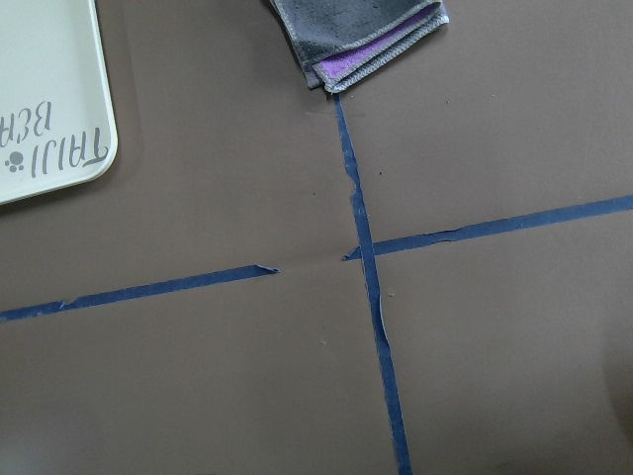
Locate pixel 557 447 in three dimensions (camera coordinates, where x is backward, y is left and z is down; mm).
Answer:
(-326, -171, 152)

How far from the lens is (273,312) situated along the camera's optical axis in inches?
14.54

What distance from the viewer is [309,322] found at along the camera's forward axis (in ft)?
1.193

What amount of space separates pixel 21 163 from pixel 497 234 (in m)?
0.419

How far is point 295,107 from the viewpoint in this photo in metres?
0.376

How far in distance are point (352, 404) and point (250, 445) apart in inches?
3.54

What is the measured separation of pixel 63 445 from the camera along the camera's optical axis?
396 mm

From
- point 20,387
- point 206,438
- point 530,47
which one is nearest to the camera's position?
point 530,47

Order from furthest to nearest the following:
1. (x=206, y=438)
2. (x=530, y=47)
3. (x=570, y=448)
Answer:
(x=206, y=438) → (x=530, y=47) → (x=570, y=448)

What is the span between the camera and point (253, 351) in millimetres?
370

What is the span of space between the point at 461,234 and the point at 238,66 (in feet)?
0.753

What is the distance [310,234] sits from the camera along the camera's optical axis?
368mm

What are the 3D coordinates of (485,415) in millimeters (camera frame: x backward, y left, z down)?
(-336, -123, 132)

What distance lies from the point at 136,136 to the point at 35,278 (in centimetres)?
15.8

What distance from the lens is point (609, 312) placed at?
0.326m

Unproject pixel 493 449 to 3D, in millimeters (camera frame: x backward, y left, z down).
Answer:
(-334, -128, 156)

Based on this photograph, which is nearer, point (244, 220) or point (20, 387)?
point (244, 220)

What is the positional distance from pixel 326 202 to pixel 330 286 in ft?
0.221

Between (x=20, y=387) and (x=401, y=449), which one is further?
(x=20, y=387)

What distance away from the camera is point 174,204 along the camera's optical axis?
1.280 feet

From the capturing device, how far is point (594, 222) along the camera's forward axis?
33.1cm

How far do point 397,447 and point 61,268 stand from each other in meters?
0.322
